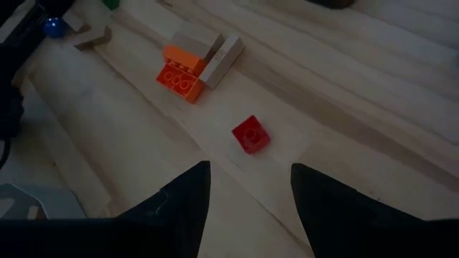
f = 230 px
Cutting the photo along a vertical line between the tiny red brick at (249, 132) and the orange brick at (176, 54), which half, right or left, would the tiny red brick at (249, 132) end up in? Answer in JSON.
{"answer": "right"}
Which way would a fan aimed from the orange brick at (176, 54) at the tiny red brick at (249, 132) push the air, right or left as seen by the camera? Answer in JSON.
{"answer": "right"}
